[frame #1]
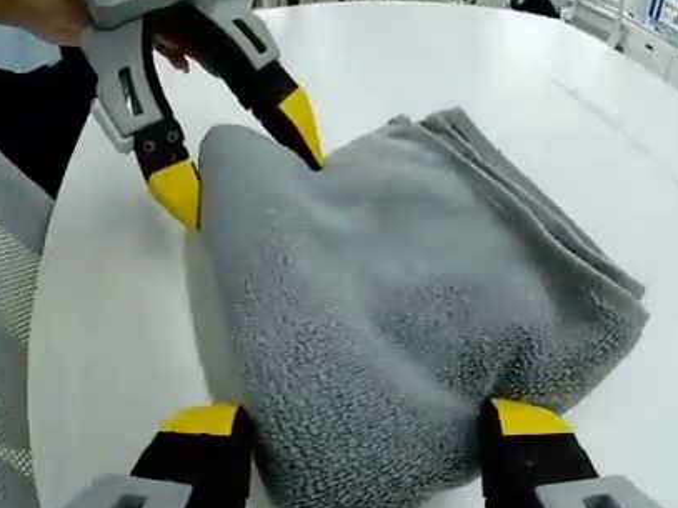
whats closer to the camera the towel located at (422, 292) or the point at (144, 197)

the towel located at (422, 292)

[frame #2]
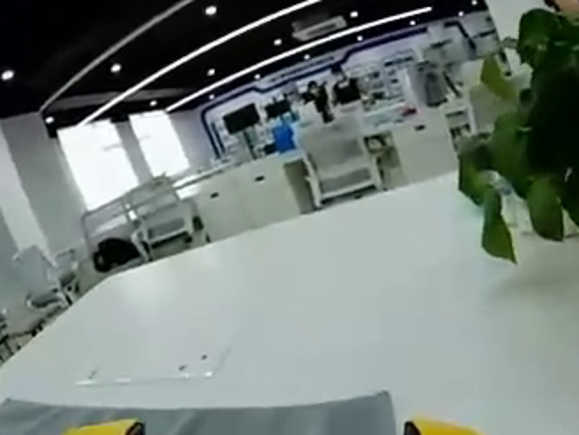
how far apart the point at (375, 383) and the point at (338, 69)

6.129 m

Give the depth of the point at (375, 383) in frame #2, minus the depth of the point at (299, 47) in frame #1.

-0.072 m

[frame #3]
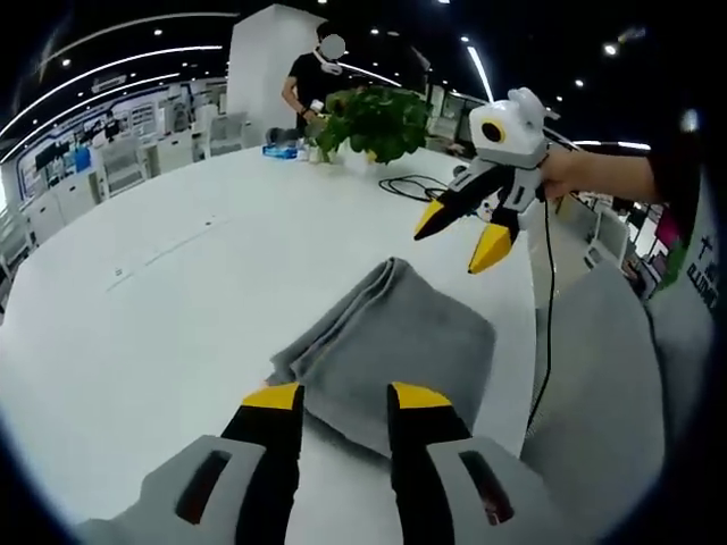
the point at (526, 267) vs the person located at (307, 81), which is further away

the person located at (307, 81)

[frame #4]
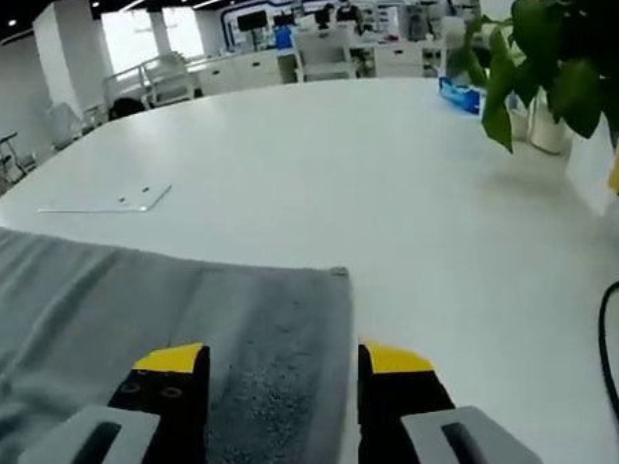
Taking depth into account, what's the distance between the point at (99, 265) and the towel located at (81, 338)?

0.082 m

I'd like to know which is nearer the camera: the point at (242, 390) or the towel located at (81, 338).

the point at (242, 390)

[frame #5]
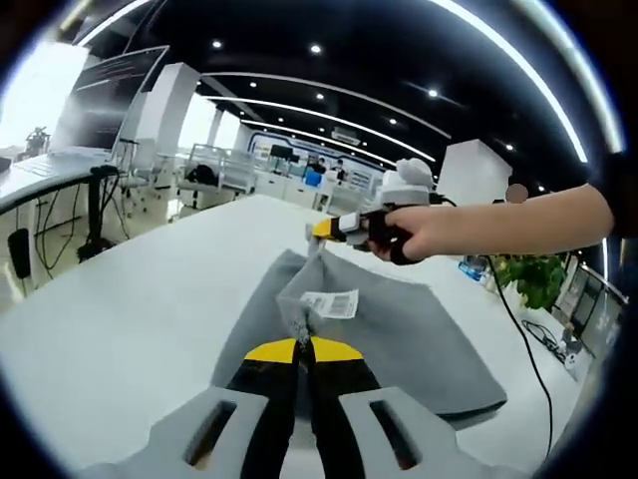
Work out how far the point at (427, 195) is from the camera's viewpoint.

0.246 m

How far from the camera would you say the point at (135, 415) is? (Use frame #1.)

0.126 m

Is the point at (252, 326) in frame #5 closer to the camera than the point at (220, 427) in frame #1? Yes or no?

no

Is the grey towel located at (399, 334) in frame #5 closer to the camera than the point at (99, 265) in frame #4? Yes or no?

no

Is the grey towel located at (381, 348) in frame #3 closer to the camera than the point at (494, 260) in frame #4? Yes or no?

no

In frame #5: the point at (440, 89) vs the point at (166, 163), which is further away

the point at (166, 163)

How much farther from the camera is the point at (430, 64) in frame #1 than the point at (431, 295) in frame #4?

0.197 m

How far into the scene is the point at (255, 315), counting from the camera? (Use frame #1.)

0.117 m

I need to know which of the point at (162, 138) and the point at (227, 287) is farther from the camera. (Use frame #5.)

the point at (162, 138)

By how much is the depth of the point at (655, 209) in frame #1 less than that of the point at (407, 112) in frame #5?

2.950 m

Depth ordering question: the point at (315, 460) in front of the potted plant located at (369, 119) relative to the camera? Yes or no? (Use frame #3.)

yes

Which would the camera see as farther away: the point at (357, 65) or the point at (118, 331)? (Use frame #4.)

the point at (357, 65)

